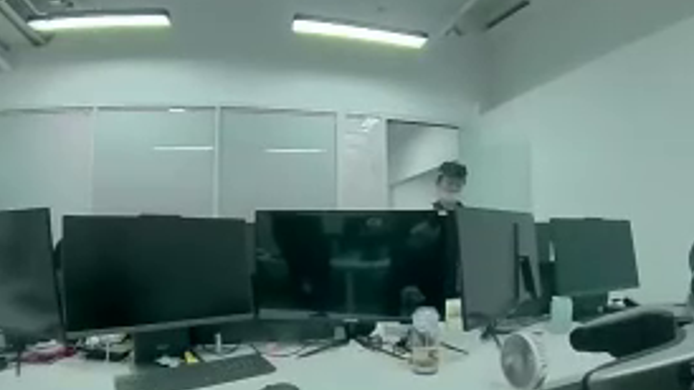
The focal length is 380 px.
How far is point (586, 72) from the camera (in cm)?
293.9
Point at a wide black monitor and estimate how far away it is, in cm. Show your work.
Position in the image: (363, 267)
Edge pixels: (353, 211), (353, 317)
Apparent size = 317 - 211 = 106 px
Physical size ≈ 34.5 cm
Distance from the camera = focal length · physical size / apparent size = 380 · 34.5 / 106 = 123.7 cm
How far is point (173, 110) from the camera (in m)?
3.320
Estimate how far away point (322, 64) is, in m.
3.749
